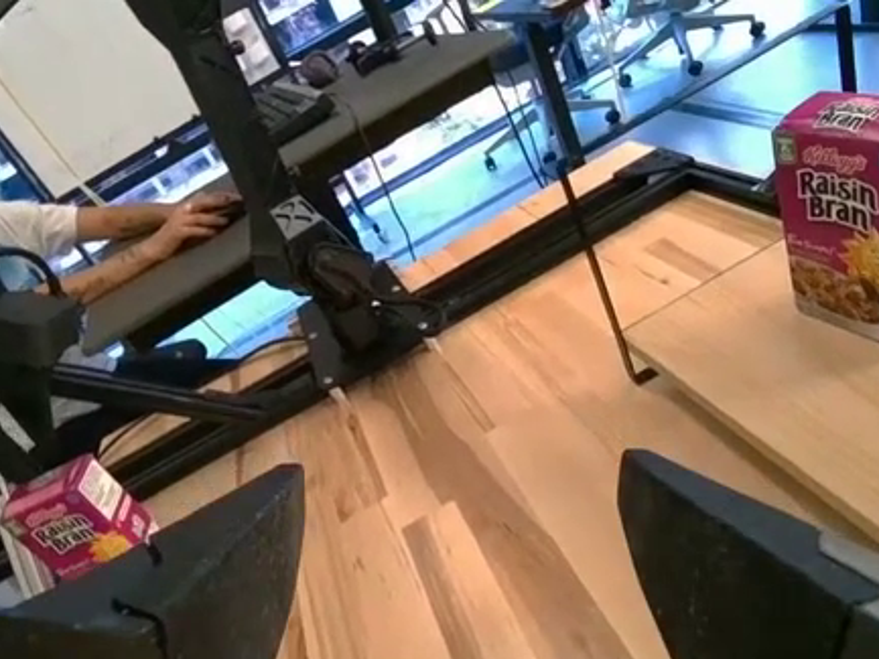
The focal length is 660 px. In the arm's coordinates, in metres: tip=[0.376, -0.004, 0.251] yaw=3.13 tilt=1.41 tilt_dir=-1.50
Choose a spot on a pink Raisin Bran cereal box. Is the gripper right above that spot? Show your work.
Pink Raisin Bran cereal box: at (869, 151)
Going straight down, the gripper lands: below the image
Offset right in the image ≈ 0.189 m
Offset up in the image ≈ 0.230 m
Image right, in the arm's axes = (cos(yaw), sin(yaw)) = (cos(3.13), sin(3.13)) = (-1.000, 0.012)
Image up, in the arm's axes = (-sin(yaw), cos(yaw)) = (-0.012, -1.000)
Move = offset right × image right + offset up × image up = 0.189 × (-1.000, 0.012) + 0.230 × (-0.012, -1.000) = (-0.192, -0.228) m
Target = tip + move = (0.376, -0.004) + (-0.192, -0.228) = (0.184, -0.232) m
Length of the move = √((-0.192)² + (-0.228)²) = 0.298 m
Lined up (within 0.02 m)? 0.298 ≥ 0.02, so no
